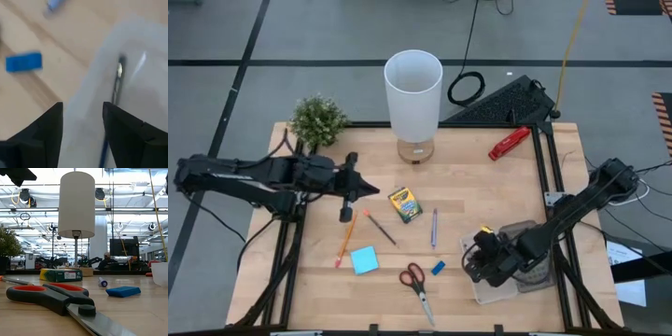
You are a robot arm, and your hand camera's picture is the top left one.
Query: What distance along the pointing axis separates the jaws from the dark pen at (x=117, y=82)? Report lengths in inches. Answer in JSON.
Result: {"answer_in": 1.8}
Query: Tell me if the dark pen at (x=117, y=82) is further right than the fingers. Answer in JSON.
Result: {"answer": true}
